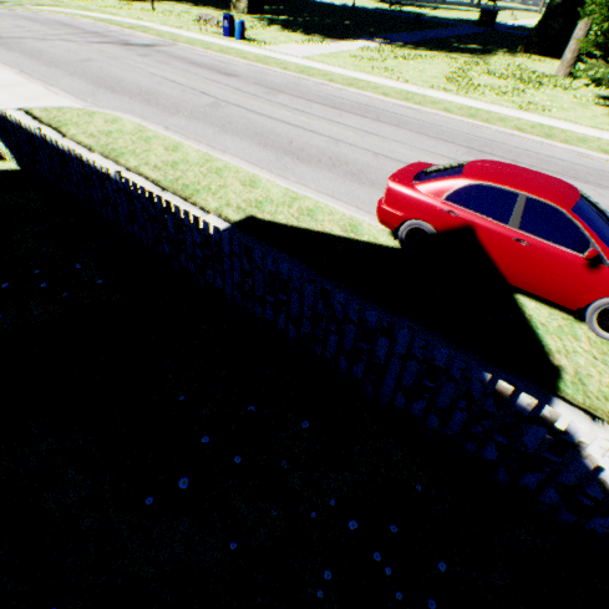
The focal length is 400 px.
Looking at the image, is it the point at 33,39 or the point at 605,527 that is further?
the point at 33,39

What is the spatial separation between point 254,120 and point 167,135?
3046 mm

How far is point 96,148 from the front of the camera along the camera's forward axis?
368 inches

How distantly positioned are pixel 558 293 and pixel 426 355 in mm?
3227

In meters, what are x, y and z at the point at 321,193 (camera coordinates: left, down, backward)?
(-0.39, -2.53, -8.77)

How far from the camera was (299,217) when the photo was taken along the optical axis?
769 centimetres

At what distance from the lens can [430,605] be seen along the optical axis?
3.41 metres

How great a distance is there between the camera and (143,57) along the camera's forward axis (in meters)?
17.5

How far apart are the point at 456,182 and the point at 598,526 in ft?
15.0

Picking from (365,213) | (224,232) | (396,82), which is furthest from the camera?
(396,82)

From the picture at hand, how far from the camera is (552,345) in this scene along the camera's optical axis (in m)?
5.61

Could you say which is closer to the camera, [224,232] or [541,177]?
[224,232]

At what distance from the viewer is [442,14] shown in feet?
176

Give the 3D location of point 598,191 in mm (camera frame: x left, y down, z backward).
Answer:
(-7630, -2978, -10036)

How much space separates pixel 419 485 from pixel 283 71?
18.2 metres

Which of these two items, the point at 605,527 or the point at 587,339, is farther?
the point at 587,339

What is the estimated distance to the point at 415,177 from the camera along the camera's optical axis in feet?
22.0

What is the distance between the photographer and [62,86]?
13167 mm

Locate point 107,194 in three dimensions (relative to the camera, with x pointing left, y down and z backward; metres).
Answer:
(3.24, -1.83, -6.45)

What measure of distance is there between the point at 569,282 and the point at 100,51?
70.4 ft

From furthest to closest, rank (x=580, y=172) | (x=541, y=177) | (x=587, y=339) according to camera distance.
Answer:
(x=580, y=172)
(x=541, y=177)
(x=587, y=339)

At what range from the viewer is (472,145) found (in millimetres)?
11988

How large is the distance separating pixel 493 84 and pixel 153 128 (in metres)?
17.5
